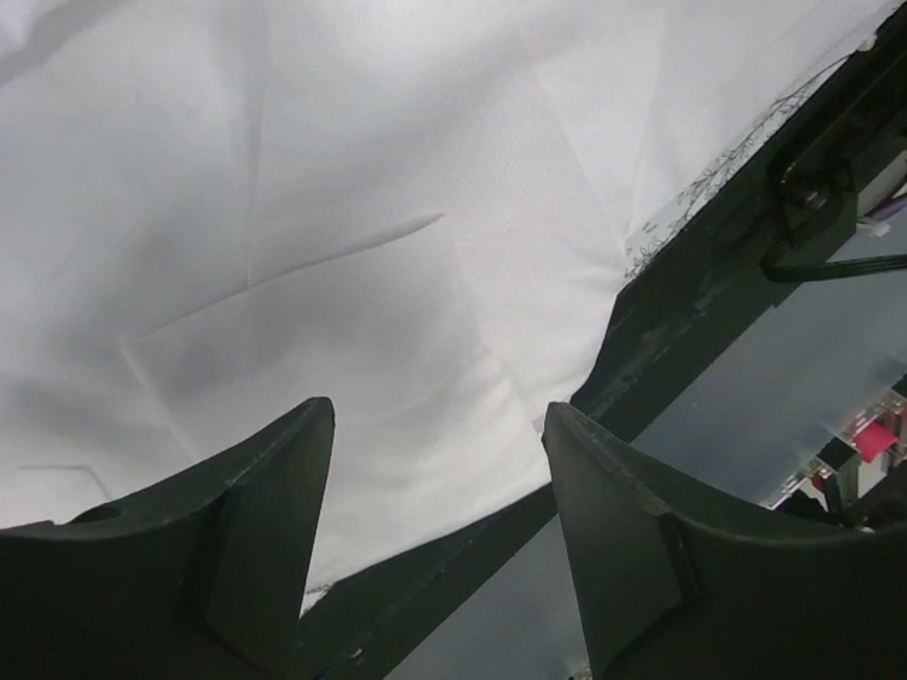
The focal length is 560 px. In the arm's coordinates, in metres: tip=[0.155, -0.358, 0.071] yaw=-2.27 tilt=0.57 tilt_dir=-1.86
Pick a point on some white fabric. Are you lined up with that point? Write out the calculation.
White fabric: at (228, 166)
Where the gripper would land: (365, 323)
Error right in the image ≈ -0.030 m
Error up in the image ≈ 0.058 m
Image right, in the arm's axes = (cos(yaw), sin(yaw)) = (cos(-2.27), sin(-2.27)) = (-0.644, -0.765)
Image up, in the arm's axes = (-sin(yaw), cos(yaw)) = (0.765, -0.644)
Move = error right × image right + error up × image up = -0.030 × (-0.644, -0.765) + 0.058 × (0.765, -0.644) = (0.064, -0.014) m
Goal = tip + move = (0.155, -0.358) + (0.064, -0.014) = (0.219, -0.372) m
Length of the move = √(0.064² + (-0.014)²) = 0.066 m
Lined up (within 0.02 m)? 0.066 ≥ 0.02, so no
